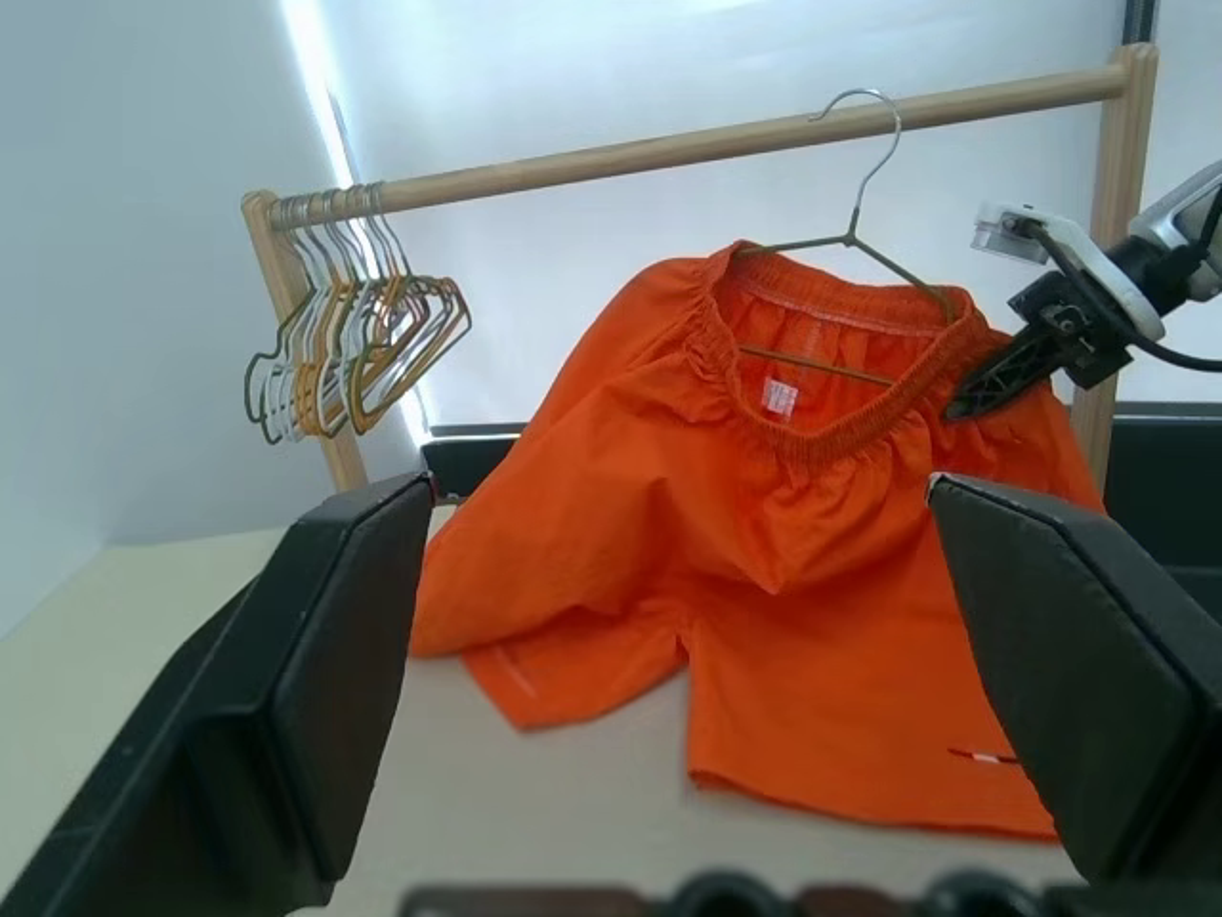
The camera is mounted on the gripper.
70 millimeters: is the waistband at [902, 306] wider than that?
yes

